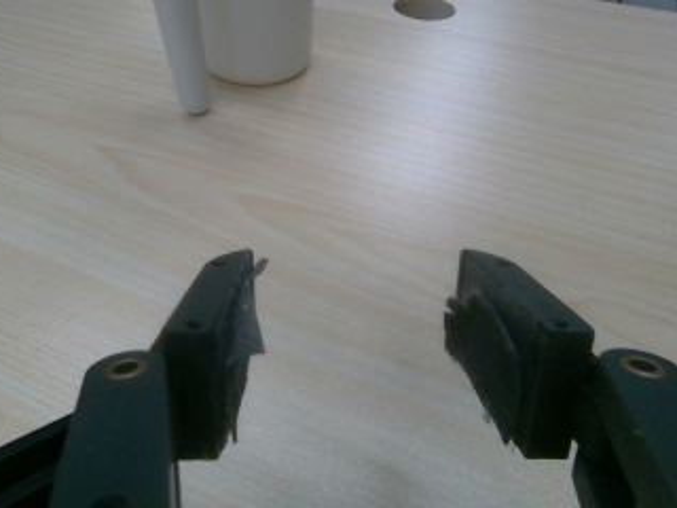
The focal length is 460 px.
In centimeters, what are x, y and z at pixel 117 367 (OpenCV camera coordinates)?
(-3.2, 1.6, 6.5)

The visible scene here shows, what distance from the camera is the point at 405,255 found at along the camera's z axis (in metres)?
0.195

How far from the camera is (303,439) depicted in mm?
143

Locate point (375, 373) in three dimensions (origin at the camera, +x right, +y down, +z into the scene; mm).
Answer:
(12, 41, 159)

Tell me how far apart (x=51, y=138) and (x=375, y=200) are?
6.81 inches

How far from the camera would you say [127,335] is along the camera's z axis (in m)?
0.162

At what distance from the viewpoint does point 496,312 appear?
0.085m

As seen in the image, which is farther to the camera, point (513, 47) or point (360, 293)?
point (513, 47)

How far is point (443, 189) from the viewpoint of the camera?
224 millimetres

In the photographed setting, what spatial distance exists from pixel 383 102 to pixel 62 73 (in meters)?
0.201

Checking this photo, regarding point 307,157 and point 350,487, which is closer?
point 350,487

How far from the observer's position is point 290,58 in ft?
0.890

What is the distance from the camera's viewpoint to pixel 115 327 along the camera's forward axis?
164 millimetres

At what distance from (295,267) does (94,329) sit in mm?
78

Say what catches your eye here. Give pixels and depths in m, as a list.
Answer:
- mug (259, 37): 0.252 m

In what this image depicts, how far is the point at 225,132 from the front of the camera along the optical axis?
0.805 feet

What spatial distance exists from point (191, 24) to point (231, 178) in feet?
0.249

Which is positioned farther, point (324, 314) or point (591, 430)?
point (324, 314)
